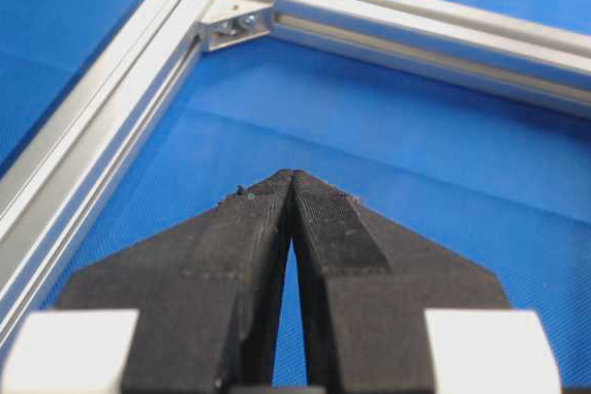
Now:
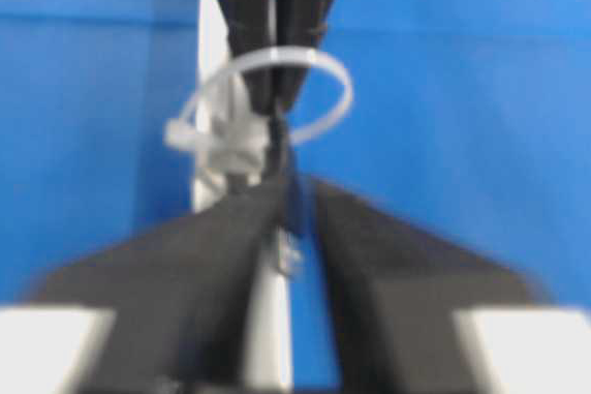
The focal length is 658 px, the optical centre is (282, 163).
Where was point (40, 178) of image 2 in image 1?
hidden
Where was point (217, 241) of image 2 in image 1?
on the gripper
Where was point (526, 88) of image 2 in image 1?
out of view
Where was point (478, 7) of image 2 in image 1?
out of view
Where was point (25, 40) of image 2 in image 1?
[489, 223]
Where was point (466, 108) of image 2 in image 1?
out of view
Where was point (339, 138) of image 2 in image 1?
out of view
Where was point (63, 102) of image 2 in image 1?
[531, 303]
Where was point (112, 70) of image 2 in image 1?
[577, 278]
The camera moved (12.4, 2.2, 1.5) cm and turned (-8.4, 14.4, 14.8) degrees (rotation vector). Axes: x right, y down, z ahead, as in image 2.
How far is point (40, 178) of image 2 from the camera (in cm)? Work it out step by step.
Match in image 1: hidden, so can't triangulate
Depth by eye ~ 24.3 cm
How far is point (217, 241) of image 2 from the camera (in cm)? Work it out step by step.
Match in image 1: it moves with the camera, so can't triangulate
Depth by eye ~ 9.2 cm
